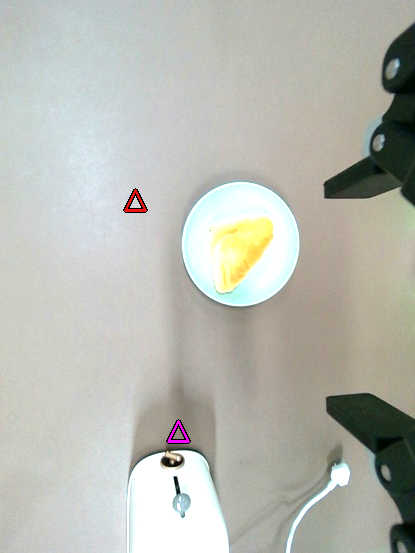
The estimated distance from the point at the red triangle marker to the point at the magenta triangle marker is 396 mm.
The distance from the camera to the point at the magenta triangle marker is 572 mm.
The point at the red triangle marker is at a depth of 517 mm.
